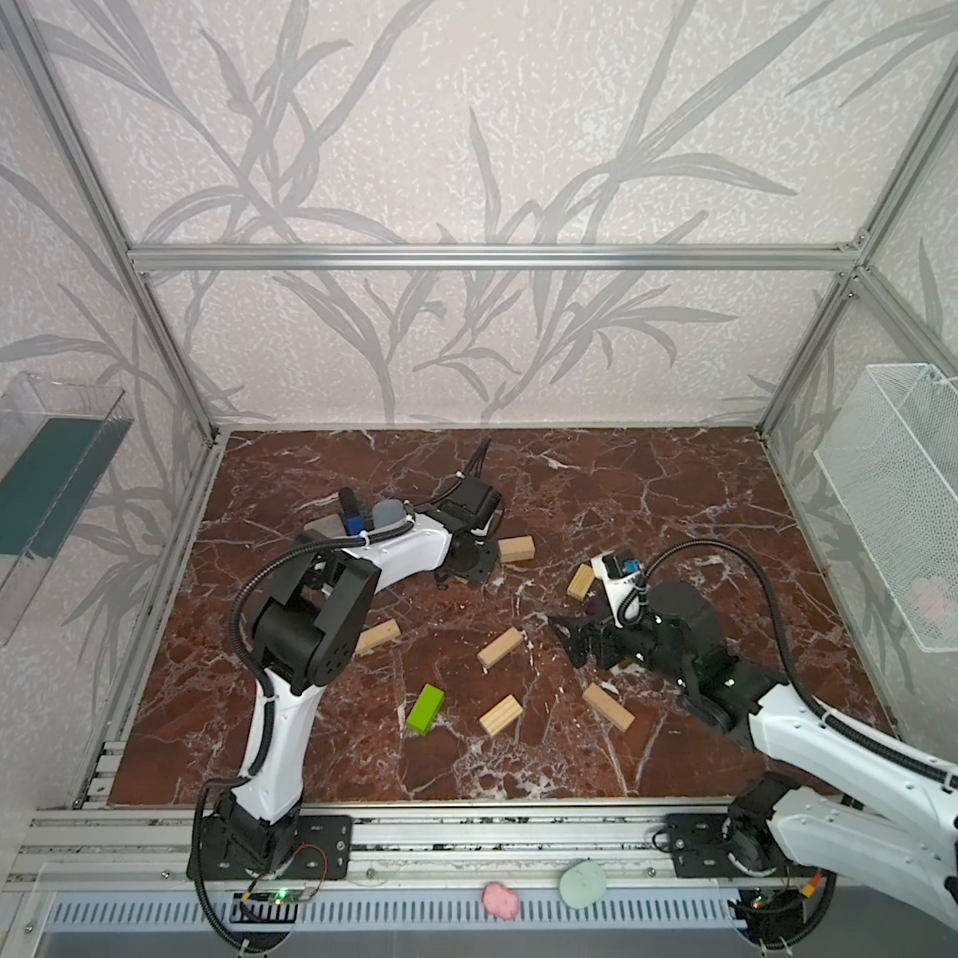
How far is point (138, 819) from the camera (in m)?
0.785
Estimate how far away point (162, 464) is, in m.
1.120
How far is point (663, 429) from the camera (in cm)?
125.2
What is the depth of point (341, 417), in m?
1.272
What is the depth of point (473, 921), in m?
0.707
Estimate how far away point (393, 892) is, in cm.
72.5
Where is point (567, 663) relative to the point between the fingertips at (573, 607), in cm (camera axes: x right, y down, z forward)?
0.4, 10.4, 7.6
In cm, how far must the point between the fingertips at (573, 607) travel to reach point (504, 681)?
16.9
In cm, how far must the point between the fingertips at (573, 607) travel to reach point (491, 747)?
23.2
